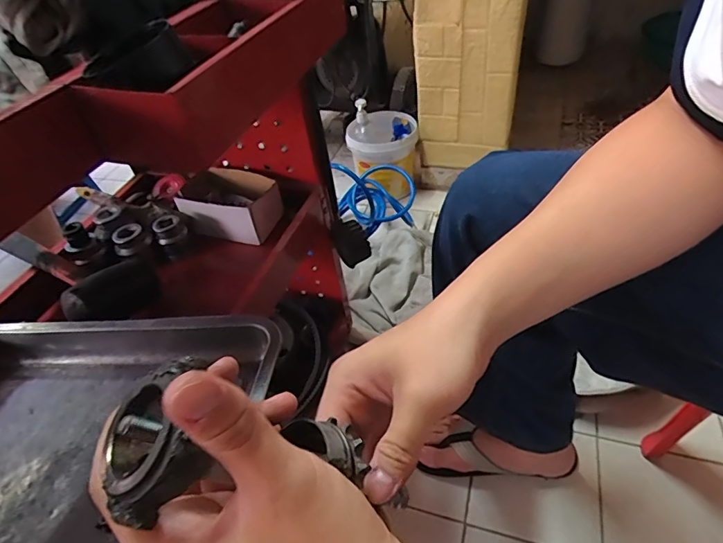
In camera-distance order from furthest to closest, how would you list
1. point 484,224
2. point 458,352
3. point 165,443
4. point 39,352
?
point 39,352 > point 484,224 > point 458,352 > point 165,443

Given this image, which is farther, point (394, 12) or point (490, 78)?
point (394, 12)

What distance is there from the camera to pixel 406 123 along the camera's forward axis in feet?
4.132

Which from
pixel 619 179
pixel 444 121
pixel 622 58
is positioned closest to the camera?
pixel 619 179

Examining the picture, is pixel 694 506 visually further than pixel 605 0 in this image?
No

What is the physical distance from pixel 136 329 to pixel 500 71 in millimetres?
986

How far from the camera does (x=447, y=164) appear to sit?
4.303 feet

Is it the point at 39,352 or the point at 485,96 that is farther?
the point at 485,96

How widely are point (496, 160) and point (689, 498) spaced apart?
665mm

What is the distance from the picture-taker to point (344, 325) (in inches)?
36.98

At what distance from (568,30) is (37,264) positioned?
1825 millimetres

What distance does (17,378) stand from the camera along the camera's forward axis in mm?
500

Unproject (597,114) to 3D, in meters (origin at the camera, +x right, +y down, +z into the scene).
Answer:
(0.742, -0.493, 1.443)

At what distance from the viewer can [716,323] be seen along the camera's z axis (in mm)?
353

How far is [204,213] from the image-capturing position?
0.691 meters

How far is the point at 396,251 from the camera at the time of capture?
1106mm

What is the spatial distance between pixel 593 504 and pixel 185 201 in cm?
79.5

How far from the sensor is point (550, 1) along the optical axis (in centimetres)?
163.0

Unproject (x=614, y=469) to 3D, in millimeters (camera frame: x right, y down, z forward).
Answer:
(425, 333, 771)

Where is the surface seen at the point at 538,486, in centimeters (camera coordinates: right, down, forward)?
(28.9, 35.2, 75.0)

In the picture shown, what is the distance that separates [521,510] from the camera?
0.731m

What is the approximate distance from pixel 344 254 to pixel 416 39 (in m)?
0.674

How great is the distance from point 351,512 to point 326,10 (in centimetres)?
43.5
